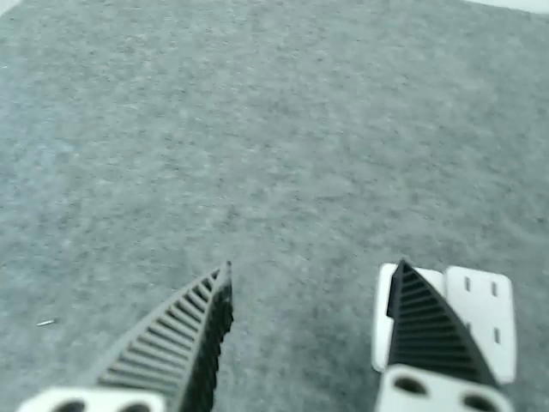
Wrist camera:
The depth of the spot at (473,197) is 23.6 cm.
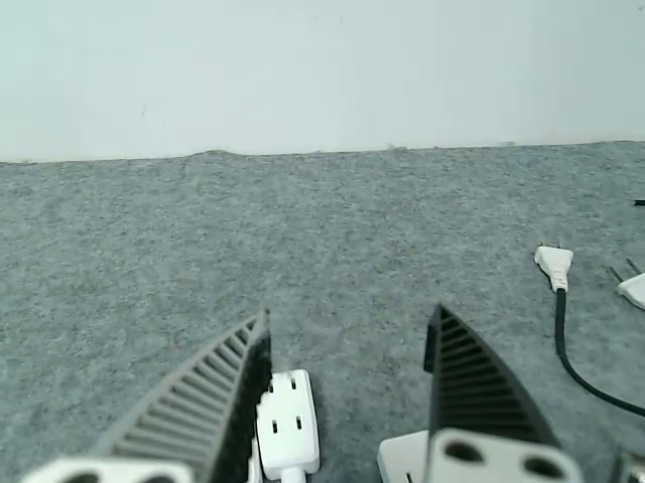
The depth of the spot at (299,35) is 39.6 cm.
